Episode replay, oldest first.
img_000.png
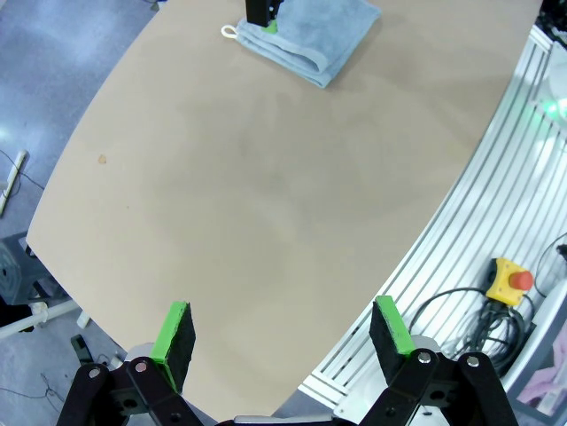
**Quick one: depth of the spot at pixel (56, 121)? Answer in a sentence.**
The spot at pixel (56, 121) sits about 1.478 m away.

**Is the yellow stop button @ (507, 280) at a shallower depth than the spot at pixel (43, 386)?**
Yep.

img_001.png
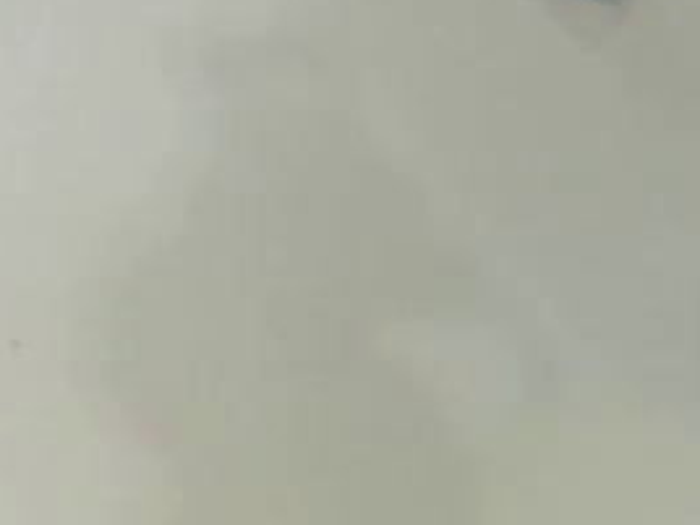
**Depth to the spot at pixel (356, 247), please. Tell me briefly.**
Roughly 0.482 m from the viewpoint.

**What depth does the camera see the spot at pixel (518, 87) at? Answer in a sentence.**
It's roughly 0.471 m from the lens.

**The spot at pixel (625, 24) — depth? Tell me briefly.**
0.462 m or so.

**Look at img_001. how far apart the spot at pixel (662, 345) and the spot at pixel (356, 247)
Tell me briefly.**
Close to 0.160 m.

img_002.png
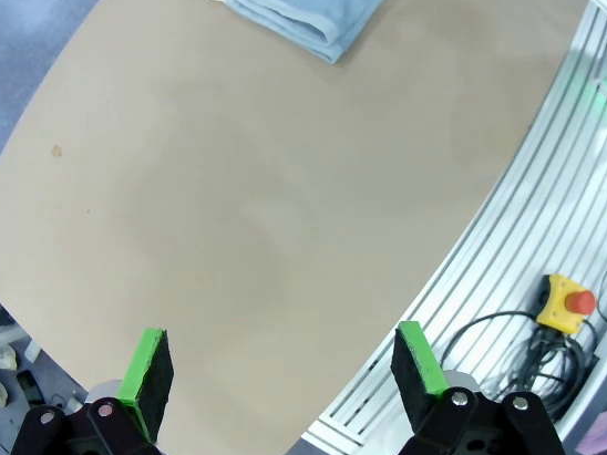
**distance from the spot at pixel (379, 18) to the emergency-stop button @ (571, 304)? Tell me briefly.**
Approximately 0.495 m.

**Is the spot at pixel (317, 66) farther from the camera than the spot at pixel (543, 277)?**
Nope.

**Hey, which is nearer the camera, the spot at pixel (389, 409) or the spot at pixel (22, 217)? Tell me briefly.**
Closer: the spot at pixel (22, 217)

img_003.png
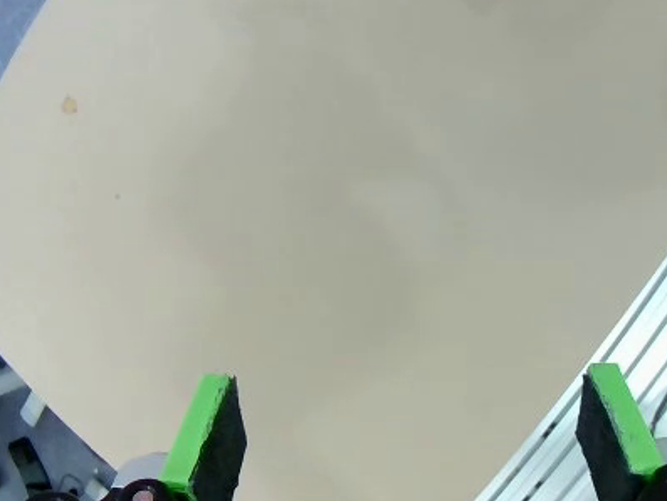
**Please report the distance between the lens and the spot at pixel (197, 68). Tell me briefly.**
Close to 0.496 m.

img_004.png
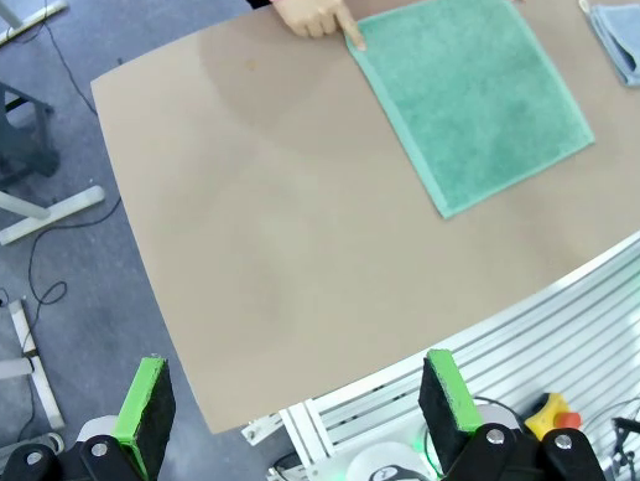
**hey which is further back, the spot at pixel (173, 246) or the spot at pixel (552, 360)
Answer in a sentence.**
The farther one is the spot at pixel (552, 360).

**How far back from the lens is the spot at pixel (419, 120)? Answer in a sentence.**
The depth is 0.660 m.

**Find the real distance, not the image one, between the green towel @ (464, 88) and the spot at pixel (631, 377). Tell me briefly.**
roughly 0.678 m

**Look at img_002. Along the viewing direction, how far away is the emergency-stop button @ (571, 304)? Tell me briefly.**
About 0.511 m from the camera.

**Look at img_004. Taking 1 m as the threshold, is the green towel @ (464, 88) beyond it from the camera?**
Nope.

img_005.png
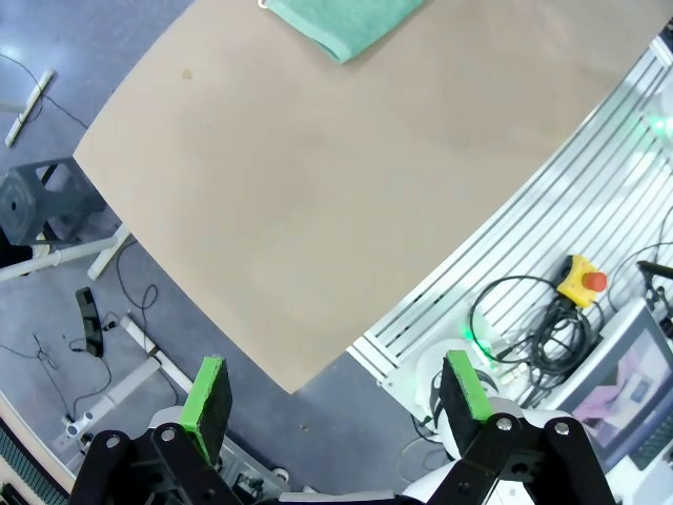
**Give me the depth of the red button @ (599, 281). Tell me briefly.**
About 0.571 m.

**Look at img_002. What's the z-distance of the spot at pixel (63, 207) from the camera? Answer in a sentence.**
The camera is 0.482 m from the spot at pixel (63, 207).

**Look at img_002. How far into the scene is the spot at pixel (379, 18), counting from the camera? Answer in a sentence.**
The spot at pixel (379, 18) sits about 0.457 m away.

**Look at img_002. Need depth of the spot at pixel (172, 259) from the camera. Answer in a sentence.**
It's 0.476 m away.

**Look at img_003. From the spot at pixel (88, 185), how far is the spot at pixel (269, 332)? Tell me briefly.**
~0.215 m

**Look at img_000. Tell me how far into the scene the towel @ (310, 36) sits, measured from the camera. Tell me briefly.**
0.457 m or so.

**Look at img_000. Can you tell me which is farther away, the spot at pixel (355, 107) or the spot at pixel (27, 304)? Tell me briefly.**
Probably the spot at pixel (27, 304).

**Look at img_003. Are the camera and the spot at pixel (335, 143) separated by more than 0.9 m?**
Nope.

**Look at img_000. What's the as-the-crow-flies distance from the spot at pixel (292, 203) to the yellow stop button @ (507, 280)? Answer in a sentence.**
It's about 0.441 m.

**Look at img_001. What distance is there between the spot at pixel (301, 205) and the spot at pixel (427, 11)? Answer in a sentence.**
The distance is about 0.120 m.

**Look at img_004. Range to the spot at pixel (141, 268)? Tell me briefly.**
Approximately 1.501 m.

